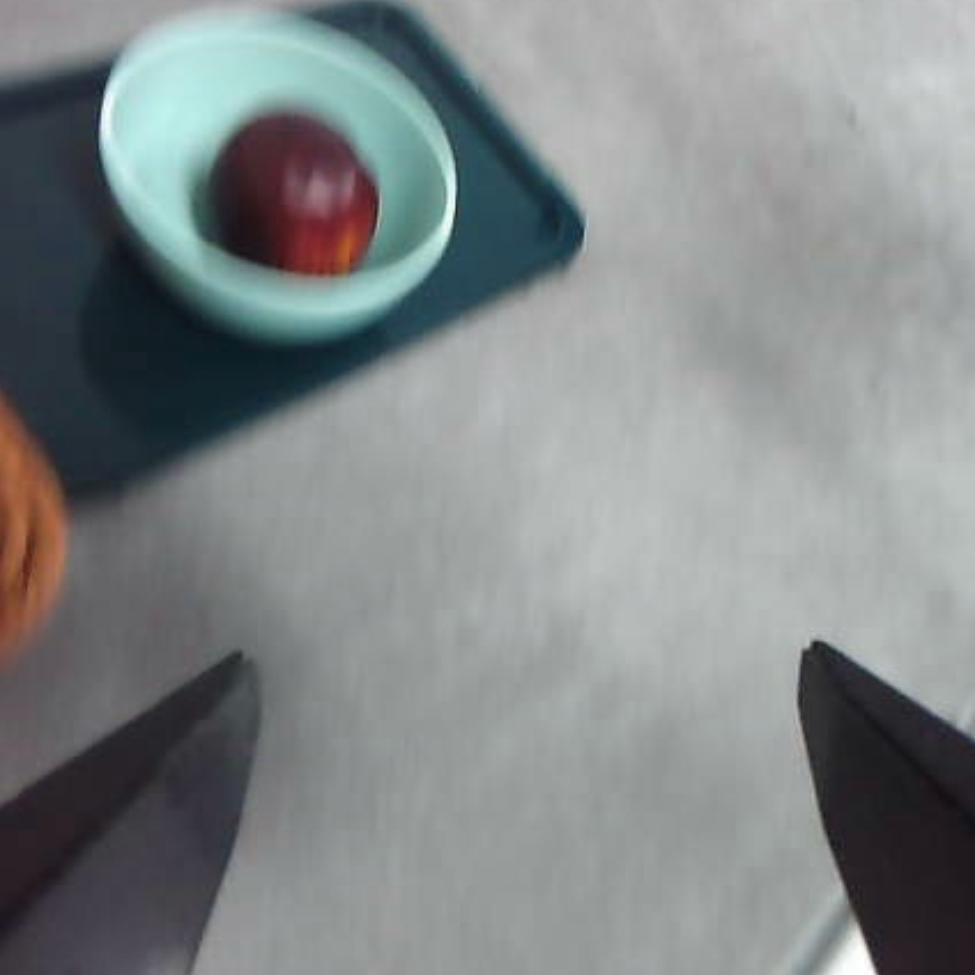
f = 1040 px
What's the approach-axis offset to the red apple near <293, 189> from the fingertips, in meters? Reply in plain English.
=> Measured along the approach axis, the fingertips are short of the red apple near <293, 189> by 0.26 meters.
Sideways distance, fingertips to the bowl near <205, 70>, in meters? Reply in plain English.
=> For the fingers to line up with the bowl near <205, 70>, the hand should shift 0.12 meters to the left.
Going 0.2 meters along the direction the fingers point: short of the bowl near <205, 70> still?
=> Yep
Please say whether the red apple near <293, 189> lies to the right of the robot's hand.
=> Nope
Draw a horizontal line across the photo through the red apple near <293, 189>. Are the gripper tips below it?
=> Yep.
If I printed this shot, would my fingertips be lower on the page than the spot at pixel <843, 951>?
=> Nope.
